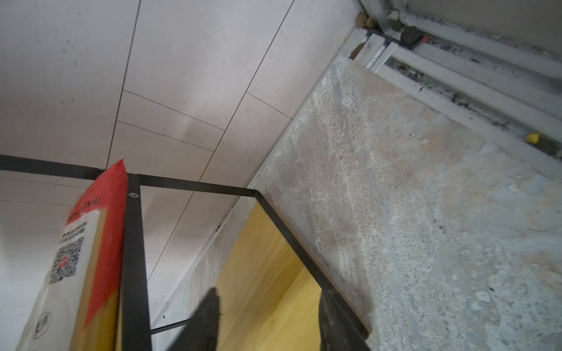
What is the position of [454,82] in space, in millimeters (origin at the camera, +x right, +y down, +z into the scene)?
(170, -89, 183)

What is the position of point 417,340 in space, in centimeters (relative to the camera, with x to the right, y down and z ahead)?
(11.2, 11.1, 15.1)

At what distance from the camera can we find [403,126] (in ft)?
0.595

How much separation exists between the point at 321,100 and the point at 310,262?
18.7 centimetres

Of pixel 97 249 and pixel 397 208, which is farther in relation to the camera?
pixel 397 208

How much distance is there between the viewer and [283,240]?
257mm

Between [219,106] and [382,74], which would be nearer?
[382,74]

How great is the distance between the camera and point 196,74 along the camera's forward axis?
22.6 cm

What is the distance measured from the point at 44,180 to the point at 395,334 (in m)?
0.406

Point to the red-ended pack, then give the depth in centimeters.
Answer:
(91, 243), 13.2 centimeters

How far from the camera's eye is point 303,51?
0.252m

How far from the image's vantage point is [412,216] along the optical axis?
0.541 ft

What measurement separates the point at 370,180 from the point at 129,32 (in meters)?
0.264

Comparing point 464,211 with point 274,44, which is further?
point 274,44

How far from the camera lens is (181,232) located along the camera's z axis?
39.3 cm

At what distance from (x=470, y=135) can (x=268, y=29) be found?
8.44 inches

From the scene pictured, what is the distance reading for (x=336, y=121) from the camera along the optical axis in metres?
0.233

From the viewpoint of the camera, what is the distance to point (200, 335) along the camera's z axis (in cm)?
7.4
